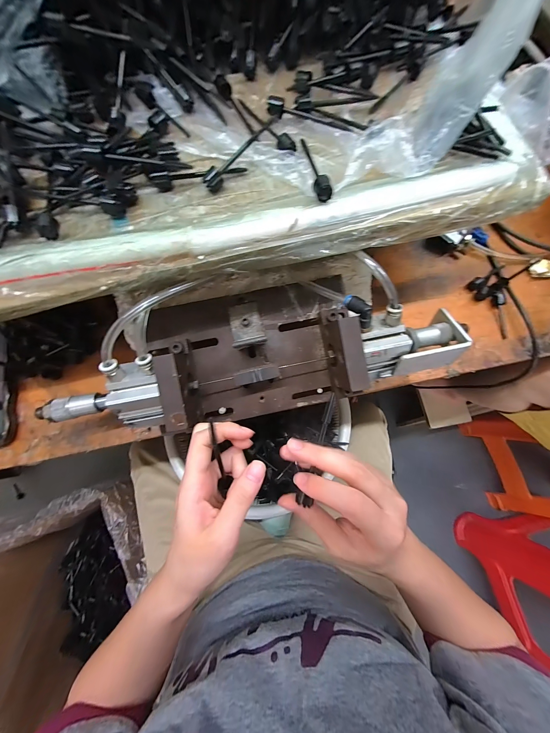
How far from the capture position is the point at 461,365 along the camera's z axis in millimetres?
343

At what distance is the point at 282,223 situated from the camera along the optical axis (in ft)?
0.695

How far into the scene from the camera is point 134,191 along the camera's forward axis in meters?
0.233

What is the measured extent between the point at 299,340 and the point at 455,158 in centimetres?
22.7

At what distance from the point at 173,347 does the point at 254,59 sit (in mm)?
312

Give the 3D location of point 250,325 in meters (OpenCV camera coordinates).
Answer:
(-0.028, -0.048, 0.297)

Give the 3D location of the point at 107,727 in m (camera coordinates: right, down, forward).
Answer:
(-0.128, 0.277, 0.196)

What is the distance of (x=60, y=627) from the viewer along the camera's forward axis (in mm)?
616

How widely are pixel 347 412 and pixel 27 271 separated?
1.577ft

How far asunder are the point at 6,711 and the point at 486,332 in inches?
41.55

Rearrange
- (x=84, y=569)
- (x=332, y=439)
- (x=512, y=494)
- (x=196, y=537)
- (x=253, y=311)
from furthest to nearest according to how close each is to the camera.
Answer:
(x=512, y=494), (x=84, y=569), (x=332, y=439), (x=253, y=311), (x=196, y=537)

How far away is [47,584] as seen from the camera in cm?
60.7

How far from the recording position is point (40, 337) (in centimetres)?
33.7

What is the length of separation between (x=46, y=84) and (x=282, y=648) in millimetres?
555

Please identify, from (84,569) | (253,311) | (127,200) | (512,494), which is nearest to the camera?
(127,200)

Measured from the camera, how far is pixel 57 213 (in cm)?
22.5

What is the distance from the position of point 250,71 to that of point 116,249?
9.83 inches

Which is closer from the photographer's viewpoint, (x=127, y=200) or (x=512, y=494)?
(x=127, y=200)

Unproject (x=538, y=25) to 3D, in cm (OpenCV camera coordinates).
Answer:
(41.3, -53.4, 39.9)

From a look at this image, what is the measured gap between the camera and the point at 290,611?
0.279 m

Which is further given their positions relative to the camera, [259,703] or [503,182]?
[503,182]

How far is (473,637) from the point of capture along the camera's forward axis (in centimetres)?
23.8

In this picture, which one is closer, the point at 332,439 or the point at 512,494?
the point at 332,439
